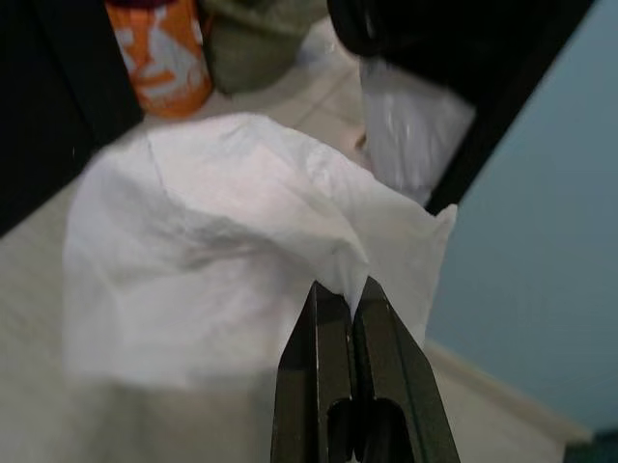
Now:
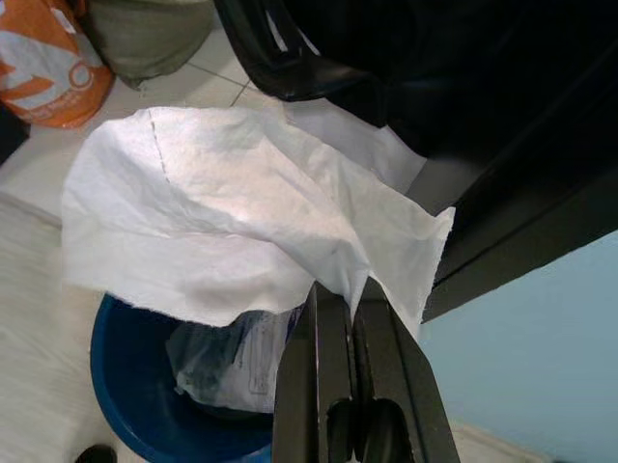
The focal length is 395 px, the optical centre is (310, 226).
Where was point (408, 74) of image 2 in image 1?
[471, 37]
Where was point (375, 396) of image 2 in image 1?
on the gripper
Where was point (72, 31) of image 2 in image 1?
[200, 40]
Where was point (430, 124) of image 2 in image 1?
[484, 80]
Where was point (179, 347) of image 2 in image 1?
hidden
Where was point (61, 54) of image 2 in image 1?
[187, 56]
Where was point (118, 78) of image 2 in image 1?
[216, 89]
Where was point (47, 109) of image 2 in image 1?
[164, 100]
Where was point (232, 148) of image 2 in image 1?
moved
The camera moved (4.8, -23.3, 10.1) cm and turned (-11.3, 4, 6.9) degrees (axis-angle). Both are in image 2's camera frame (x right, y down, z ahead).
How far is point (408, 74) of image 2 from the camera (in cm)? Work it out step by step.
In image 1: (471, 37)
Lens distortion: small
Corrected for the turn = (471, 37) rotated by (11.3, -4, -6.9) degrees = (427, -83)
Parallax in y = -83 - 74 = -157 px
Pixels from centre = -83 - 226 = -309 px
Depth = (focal length · move down - pixels from centre · move ahead) / parallax = (395 · (-23.3) - (-309) · 10.1) / (-157) = (-9203.5 - (-3120.9)) / (-157) = -6082.6 / (-157) = 38.7 cm
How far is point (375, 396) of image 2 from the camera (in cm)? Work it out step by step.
In image 1: it moves with the camera, so can't triangulate
Depth by eye ≈ 6.6 cm
